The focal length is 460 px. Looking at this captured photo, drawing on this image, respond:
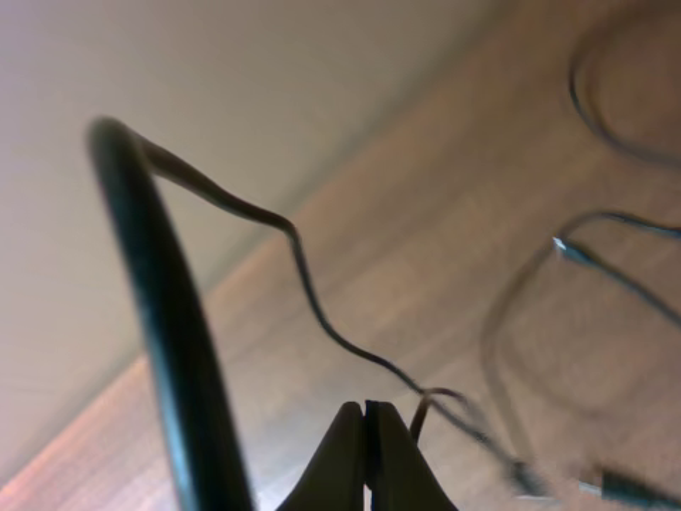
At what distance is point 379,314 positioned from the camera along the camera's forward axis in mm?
412

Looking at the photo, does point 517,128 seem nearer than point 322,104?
Yes

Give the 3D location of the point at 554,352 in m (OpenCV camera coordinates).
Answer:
(0.152, 0.069, 0.316)

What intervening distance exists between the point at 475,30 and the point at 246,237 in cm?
33.9

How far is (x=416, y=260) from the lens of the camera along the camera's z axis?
41.0 centimetres

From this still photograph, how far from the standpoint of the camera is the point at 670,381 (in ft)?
0.891

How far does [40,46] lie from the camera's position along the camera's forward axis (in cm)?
34.0

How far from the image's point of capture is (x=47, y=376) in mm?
577

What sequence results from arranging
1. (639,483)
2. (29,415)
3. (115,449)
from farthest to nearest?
(29,415)
(115,449)
(639,483)

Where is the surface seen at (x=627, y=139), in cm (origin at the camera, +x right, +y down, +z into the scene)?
(22.2, -8.9, 33.9)

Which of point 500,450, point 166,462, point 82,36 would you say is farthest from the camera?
point 166,462

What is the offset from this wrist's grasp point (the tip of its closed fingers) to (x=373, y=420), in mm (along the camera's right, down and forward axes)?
(0, -5, -12)

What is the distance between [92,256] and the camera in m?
0.483

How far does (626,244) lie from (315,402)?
285mm

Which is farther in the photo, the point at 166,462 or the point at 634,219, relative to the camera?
the point at 166,462

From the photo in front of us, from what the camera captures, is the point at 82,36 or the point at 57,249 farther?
the point at 57,249

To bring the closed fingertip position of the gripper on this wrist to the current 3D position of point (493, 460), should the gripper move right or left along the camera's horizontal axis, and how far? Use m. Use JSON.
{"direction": "right", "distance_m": 0.101}

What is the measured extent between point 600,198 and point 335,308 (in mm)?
247

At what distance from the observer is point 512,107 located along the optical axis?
0.410 m

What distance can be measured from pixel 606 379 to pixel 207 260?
426 millimetres

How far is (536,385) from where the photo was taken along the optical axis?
316mm

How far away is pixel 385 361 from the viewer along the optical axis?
0.391 m

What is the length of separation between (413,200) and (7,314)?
16.86 inches

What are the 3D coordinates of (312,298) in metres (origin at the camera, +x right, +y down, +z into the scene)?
(-0.027, 0.043, 0.463)

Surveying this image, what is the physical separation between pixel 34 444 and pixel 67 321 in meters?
0.244

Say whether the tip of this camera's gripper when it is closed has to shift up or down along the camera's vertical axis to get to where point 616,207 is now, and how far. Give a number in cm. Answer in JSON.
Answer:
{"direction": "up", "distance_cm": 7.0}

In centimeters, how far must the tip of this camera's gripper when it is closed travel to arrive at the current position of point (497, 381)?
26.8
